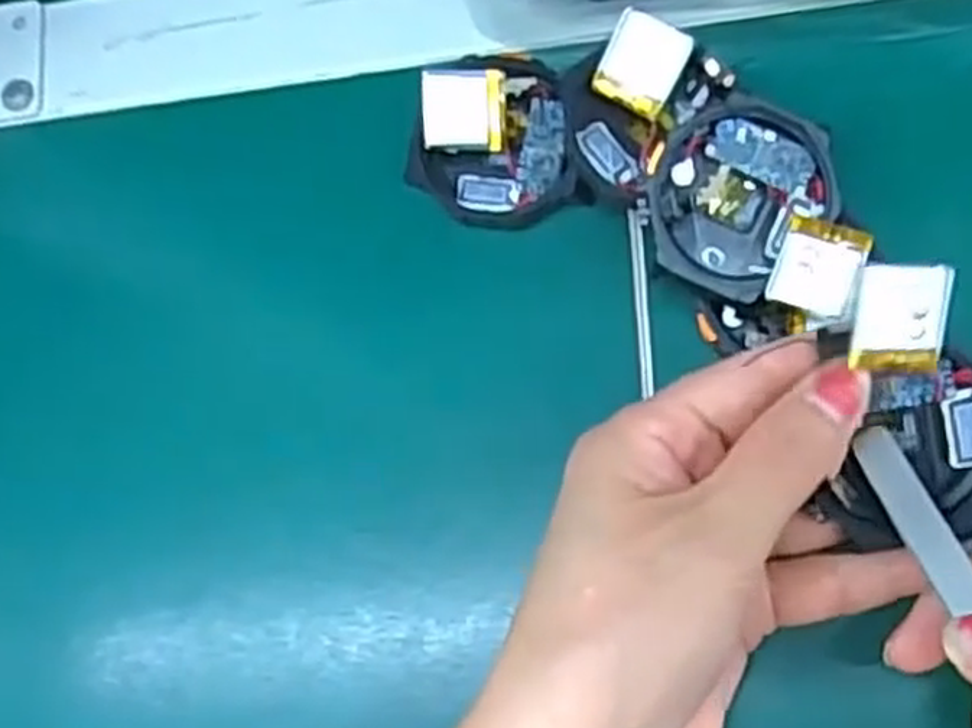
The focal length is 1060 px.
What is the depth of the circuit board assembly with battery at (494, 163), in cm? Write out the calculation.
Edges: (406, 182), (583, 183)
True size: about 5.0 cm
Size in the image = sqrt((583 - 406)^2 + (183 - 182)^2) = 177 px
Depth = focal length * true size / size in the image = 1060 * 5.0 / 177 = 29.9 cm
